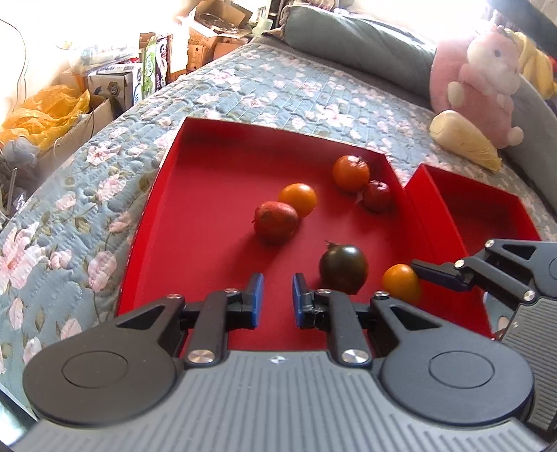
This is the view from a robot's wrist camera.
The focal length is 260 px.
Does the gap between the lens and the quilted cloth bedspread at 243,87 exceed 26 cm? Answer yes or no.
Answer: yes
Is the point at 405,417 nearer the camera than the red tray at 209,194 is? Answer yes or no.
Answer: yes
